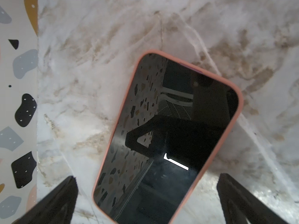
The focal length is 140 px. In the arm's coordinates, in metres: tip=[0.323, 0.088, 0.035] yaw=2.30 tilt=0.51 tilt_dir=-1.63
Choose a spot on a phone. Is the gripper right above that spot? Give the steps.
Phone: pixel (166, 133)
Spot straight below the gripper: (154, 169)
Offset right in the picture ≈ 0.009 m
Offset up in the picture ≈ 0.028 m
Picture right, in the arm's axes = (cos(yaw), sin(yaw)) = (cos(2.30), sin(2.30)) = (-0.666, 0.746)
Picture up, in the arm's axes = (-sin(yaw), cos(yaw)) = (-0.746, -0.666)
Move = offset right * picture right + offset up * picture up = 0.009 * (-0.666, 0.746) + 0.028 * (-0.746, -0.666) = (-0.027, -0.012) m
New position = tip + move = (0.323, 0.088) + (-0.027, -0.012) = (0.296, 0.076) m
Distance to move = sqrt((-0.027)^2 + (-0.012)^2) = 0.030 m
Lined up (within 0.02 m)? 0.030 >= 0.02, so no
